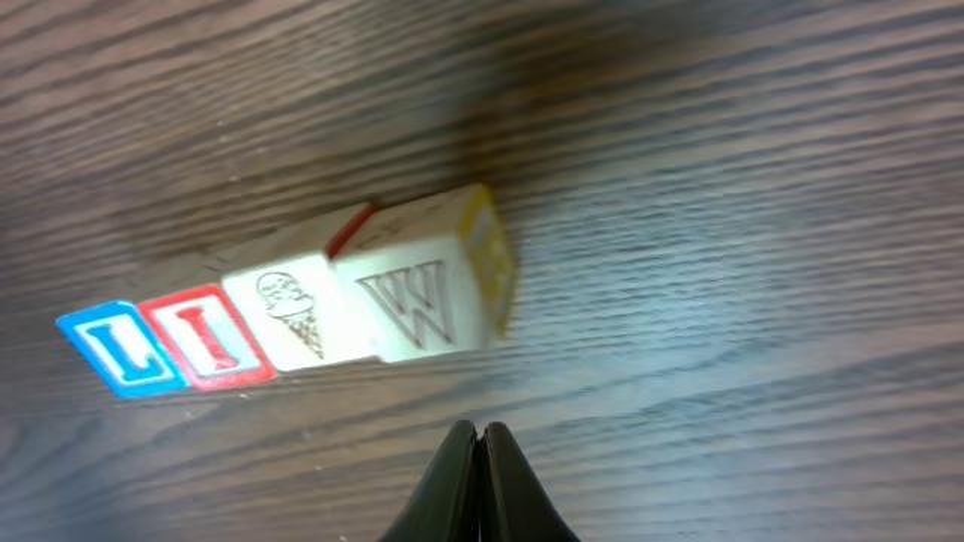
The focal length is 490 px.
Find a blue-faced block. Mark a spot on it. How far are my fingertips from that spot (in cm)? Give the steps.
Where the fingertips would meet: pixel (476, 448), depth ≈ 9.5 cm
Blue-faced block: pixel (109, 331), depth ≈ 13.0 cm
Forward = object depth − fingertip depth = 13.0 − 9.5 = 3.5 cm
Right of the fingertips ≈ -9.9 cm
Down from the fingertips ≈ -1.8 cm
Total distance = √(forward² + right² + down²) = √(3.5² + (-9.9)² + (-1.8)²) = 10.7 cm
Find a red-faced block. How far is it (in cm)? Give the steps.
Pixel: (192, 316)
Opposite edges: (177, 294), (240, 386)
Size in the image = √((240 − 177)² + (386 − 294)²) = 112 px
True size ≈ 2.9 cm
Distance = focal length × true size / size in the image = 490 × 2.9 / 112 = 12.7 cm
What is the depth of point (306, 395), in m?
0.172
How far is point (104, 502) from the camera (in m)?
0.240
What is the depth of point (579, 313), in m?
0.133
